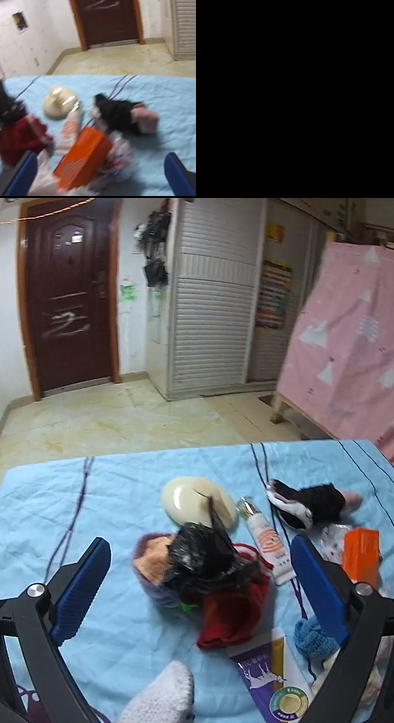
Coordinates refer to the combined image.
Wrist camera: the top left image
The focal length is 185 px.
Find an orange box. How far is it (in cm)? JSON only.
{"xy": [84, 159], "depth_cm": 15.3}
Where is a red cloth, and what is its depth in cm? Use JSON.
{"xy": [21, 138], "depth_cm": 20.9}
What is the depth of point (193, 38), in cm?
169.4
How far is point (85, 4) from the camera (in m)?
2.219
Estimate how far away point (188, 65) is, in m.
1.772
